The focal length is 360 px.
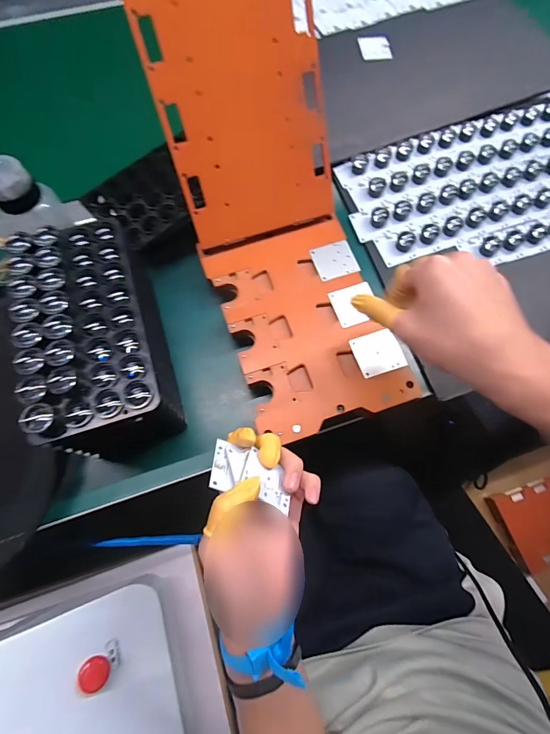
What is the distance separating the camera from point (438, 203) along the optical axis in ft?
1.507

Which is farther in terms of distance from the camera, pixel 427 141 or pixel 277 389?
pixel 427 141

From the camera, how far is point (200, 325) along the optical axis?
422mm

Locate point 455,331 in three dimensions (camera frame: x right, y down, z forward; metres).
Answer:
(0.124, -0.024, 0.244)

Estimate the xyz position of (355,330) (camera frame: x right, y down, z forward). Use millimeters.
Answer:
(86, -39, 380)

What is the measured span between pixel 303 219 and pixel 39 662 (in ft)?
1.754

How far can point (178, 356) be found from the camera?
15.85 inches

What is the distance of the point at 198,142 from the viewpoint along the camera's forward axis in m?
0.346

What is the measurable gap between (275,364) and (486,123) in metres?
0.468

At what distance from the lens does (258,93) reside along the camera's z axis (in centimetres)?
33.9

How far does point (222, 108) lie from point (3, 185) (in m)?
0.221

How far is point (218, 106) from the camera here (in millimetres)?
336

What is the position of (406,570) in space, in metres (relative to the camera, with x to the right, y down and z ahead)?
(0.172, 0.265, 0.463)

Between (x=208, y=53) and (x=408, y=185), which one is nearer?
(x=208, y=53)

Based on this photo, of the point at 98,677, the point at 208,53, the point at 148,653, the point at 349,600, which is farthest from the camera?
the point at 349,600

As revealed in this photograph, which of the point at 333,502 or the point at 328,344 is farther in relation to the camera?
the point at 333,502

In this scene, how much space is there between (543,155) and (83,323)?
0.614 m

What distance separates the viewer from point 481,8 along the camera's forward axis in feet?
1.881

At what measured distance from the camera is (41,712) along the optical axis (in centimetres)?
33.5

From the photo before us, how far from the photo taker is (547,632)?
72.3cm

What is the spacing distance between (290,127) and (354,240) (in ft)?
0.493

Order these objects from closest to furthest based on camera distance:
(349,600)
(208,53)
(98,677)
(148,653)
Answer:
1. (208,53)
2. (98,677)
3. (148,653)
4. (349,600)

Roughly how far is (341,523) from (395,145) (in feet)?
1.706
